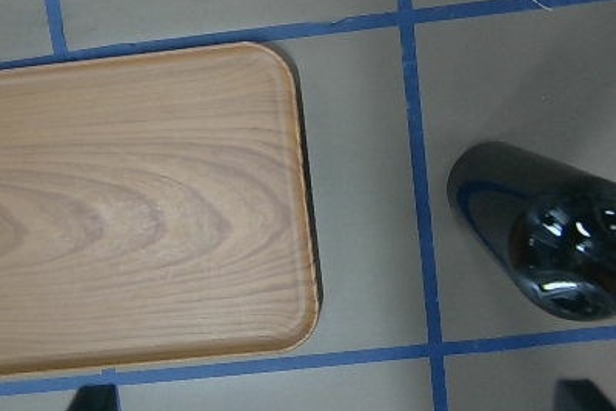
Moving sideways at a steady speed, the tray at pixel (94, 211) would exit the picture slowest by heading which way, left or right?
Right
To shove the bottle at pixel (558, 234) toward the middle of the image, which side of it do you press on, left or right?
Right
